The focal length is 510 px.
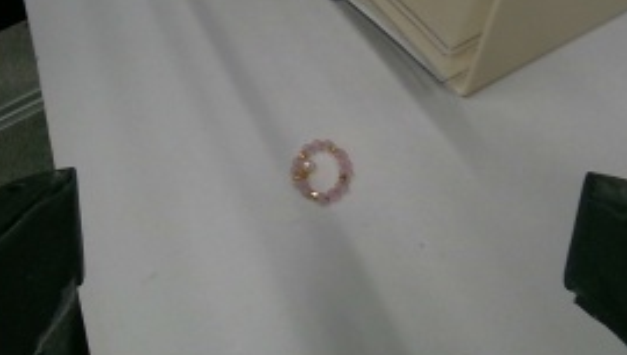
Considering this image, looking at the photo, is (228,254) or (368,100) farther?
(368,100)

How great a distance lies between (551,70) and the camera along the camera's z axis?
0.217 m

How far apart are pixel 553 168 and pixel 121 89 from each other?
0.206 m

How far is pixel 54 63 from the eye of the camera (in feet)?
0.909

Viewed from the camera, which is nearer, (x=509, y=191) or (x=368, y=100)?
(x=509, y=191)

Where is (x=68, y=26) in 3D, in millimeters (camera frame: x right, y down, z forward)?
(-150, -92, 292)

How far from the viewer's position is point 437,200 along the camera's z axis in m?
0.199

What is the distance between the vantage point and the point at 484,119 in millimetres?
212

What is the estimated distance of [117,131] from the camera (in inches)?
9.65

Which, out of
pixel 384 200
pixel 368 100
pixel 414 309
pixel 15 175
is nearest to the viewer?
pixel 414 309

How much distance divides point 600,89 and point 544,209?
0.060 m

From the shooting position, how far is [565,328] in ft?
0.561

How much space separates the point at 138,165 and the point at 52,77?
0.302 feet

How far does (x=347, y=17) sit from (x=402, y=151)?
8.5 centimetres

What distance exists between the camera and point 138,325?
7.67 inches

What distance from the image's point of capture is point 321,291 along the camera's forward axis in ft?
0.623

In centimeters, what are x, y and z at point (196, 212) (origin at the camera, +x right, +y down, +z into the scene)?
(-5.1, 1.5, 21.5)

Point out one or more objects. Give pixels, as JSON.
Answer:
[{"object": "small pink beaded ring", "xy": [321, 172]}]
